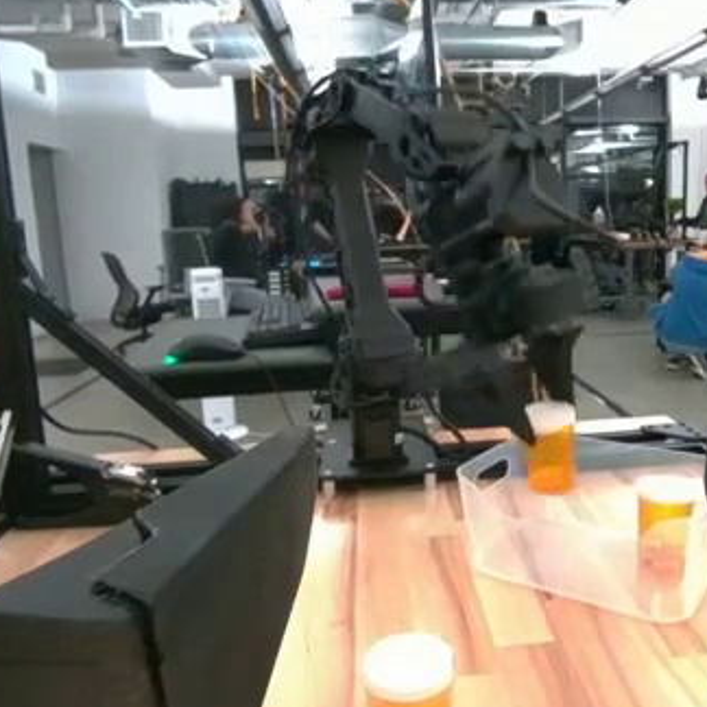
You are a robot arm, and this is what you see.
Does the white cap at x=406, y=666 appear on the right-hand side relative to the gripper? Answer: No.
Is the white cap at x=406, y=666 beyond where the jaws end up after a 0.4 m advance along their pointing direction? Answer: No.
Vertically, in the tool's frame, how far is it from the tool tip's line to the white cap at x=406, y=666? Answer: Down by 0.223 m.
